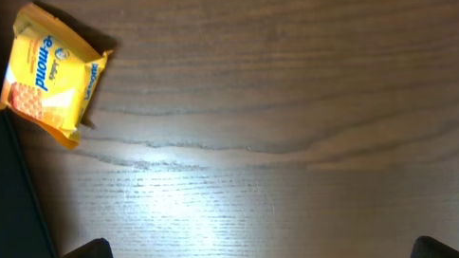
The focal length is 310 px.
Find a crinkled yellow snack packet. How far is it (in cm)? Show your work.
Pixel: (56, 65)
Edges: (33, 121), (66, 25)
Apparent size = sqrt((66 - 33)^2 + (121 - 25)^2) = 102 px
True size ≈ 7.1 cm
Depth = focal length * true size / apparent size = 310 * 7.1 / 102 = 21.6 cm
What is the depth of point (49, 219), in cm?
27.4
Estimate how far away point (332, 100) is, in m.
0.224
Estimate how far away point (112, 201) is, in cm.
26.4
